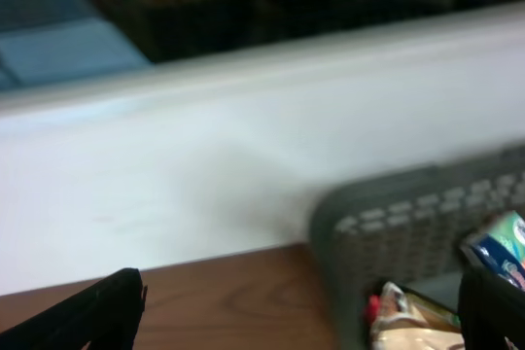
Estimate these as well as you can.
- Suppose the image is cut down the middle and the two halves trade places. Would the part of the basket at pixel (390,223) then sit in the left-hand half?
- Yes.
- The colourful tissue pack at pixel (505,248) would vanish from the frame earliest under a pan in which direction, left or right?
- Left.
- Suppose the image is cut down the middle and the two halves trade places. Would the part of the basket at pixel (390,223) then sit in the left-hand half?
- Yes.
